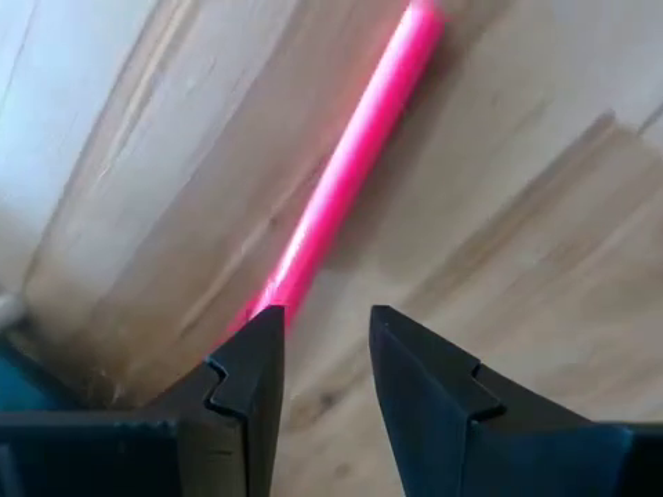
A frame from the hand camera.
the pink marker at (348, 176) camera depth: 116 mm
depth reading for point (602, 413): 138 mm
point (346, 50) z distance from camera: 114 mm
